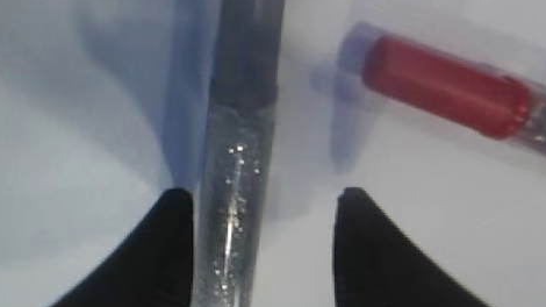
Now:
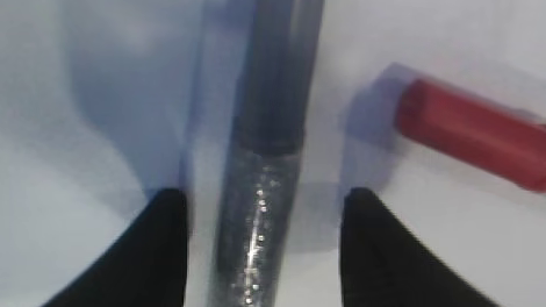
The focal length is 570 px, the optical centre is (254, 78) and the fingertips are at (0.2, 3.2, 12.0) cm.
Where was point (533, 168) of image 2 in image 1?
[493, 115]
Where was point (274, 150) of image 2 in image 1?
[248, 104]
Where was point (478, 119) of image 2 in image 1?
[439, 70]
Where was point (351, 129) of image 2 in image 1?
[323, 86]
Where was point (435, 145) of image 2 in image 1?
[401, 98]
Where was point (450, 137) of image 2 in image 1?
[415, 89]
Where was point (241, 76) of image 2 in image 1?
[215, 38]
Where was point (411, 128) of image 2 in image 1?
[378, 82]
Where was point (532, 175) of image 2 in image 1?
[492, 122]
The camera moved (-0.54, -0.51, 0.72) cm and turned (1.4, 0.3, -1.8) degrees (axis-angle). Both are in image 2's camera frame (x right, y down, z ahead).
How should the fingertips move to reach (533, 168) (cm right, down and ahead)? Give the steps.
In image 1: (493, 115)
Lens distortion: small
With the camera's turn undone = (493, 115) rotated by (-1.4, -0.3, 1.8) degrees = (488, 136)
Parallax in x = 488 - 533 = -45 px
Pixels from centre = 488 - 254 = 234 px
Depth = (focal length × move right - pixels from centre × move ahead) / parallax = (570 × (-0.54) - 234 × 0.72) / (-45) = (-307.8 - 168.48) / (-45) = -476.28 / (-45) = 10.6 cm
Right of the camera = (x - centre x) × depth / focal length = (533 - 254) × 10.6 / 570 = 5.2 cm
Down from the camera = (y - centre y) × depth / focal length = (168 - 78) × 10.6 / 570 = 1.7 cm
Offset = (right, down, depth) - fingertips = (5.2, 1.7, 10.6) - (0.2, 3.2, 12.0) = (5.0, -1.5, -1.4) cm
Would the fingertips close on that exact spot? no
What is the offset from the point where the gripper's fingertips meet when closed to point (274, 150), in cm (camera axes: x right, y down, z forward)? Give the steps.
In image 1: (248, 104)
Lens distortion: small
With the camera's turn undone = (248, 104) rotated by (-1.4, -0.3, 1.8) degrees = (244, 118)
Parallax in y = 118 - 150 = -32 px
Pixels from centre = 118 - 78 = 40 px
Depth = (focal length × move down - pixels from centre × move ahead) / parallax = (570 × (-0.51) - 40 × 0.72) / (-32) = (-290.7 - 28.8) / (-32) = -319.5 / (-32) = 10.0 cm
Right of the camera = (x - centre x) × depth / focal length = (274 - 254) × 10.0 / 570 = 0.4 cm
Down from the camera = (y - centre y) × depth / focal length = (150 - 78) × 10.0 / 570 = 1.3 cm
Offset = (right, down, depth) - fingertips = (0.4, 1.3, 10.0) - (0.2, 3.2, 12.0) = (0.2, -1.9, -2.0) cm
Would the fingertips close on that exact spot? no
